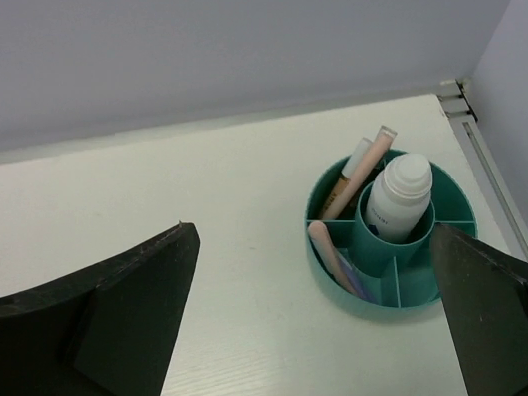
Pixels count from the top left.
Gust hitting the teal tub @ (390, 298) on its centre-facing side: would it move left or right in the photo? right
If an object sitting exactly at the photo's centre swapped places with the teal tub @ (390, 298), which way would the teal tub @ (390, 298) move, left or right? left
